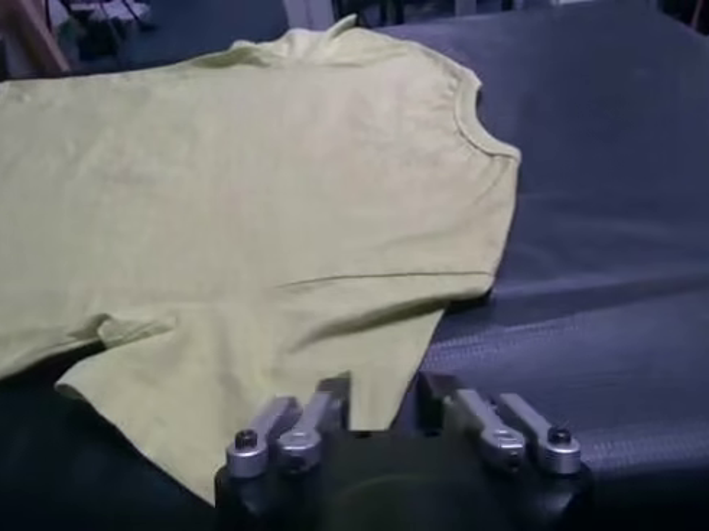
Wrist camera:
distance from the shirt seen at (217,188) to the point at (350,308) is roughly 0.17 m
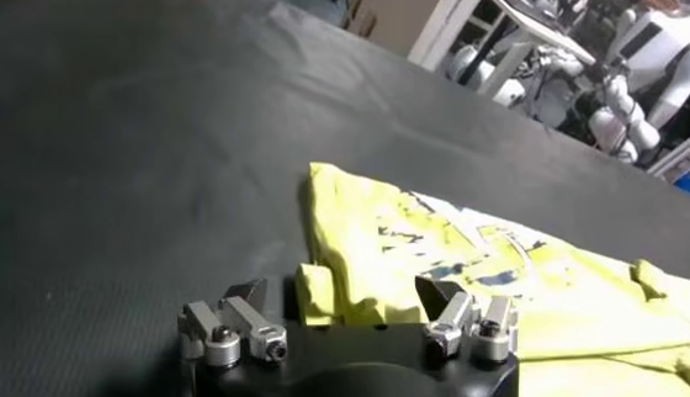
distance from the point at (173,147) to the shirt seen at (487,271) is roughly 0.25 m
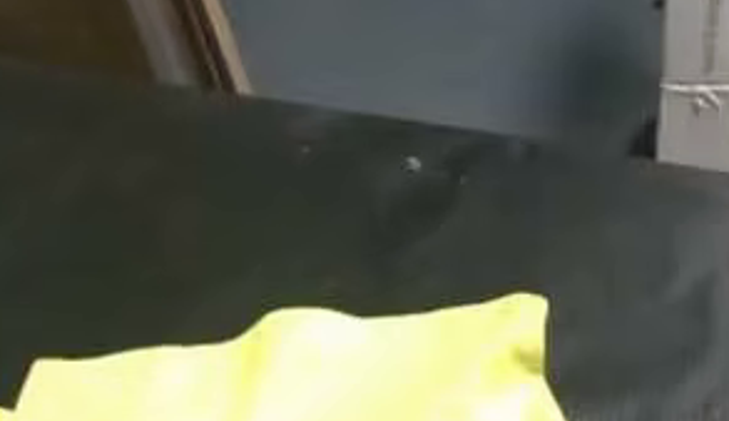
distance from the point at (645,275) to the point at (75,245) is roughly 0.21 m
